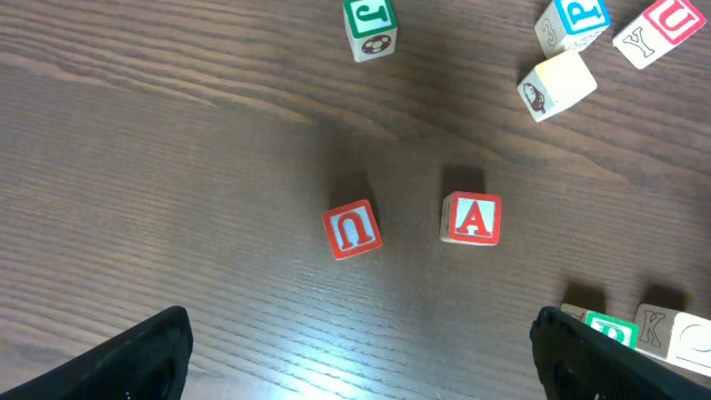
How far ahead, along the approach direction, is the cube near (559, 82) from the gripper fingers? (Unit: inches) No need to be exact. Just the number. 6
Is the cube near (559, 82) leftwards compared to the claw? No.
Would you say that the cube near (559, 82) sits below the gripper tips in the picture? No.
